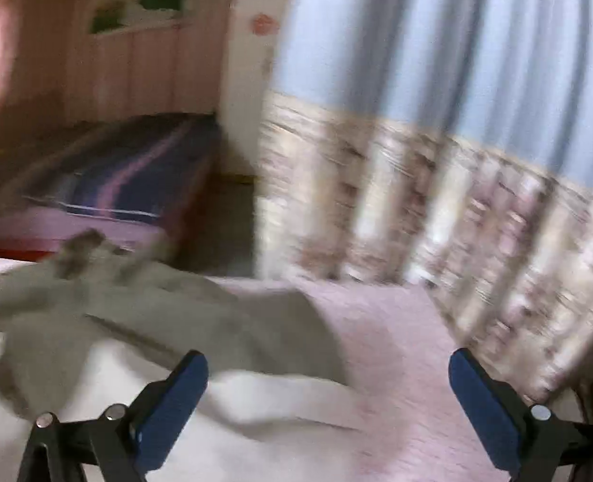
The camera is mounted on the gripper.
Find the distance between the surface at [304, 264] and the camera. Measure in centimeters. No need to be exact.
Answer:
Around 41 cm.
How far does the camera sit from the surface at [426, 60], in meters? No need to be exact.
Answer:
Approximately 0.27 m.
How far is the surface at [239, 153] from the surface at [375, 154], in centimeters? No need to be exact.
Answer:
I'd say 224 cm.
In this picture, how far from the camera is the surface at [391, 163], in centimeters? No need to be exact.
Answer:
It's 34 cm away.
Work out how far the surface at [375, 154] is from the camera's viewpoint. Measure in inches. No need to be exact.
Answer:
14 in from the camera.
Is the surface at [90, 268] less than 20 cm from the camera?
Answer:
no
